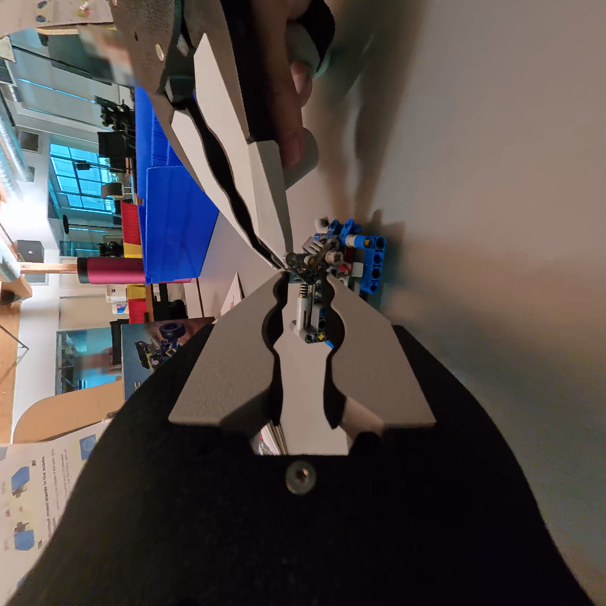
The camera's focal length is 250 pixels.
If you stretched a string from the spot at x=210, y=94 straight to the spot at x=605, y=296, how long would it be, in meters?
approx 0.168 meters
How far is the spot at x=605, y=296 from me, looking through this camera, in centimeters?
8.2 centimeters, roughly.
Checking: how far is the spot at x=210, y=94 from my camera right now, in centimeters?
About 11.2 centimeters from the camera.
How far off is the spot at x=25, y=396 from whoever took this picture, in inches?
Maybe 189.6 inches.
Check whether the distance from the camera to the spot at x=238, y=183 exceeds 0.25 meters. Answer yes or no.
no
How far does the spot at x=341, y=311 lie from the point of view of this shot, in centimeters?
Somewhere near 10.3 centimeters.
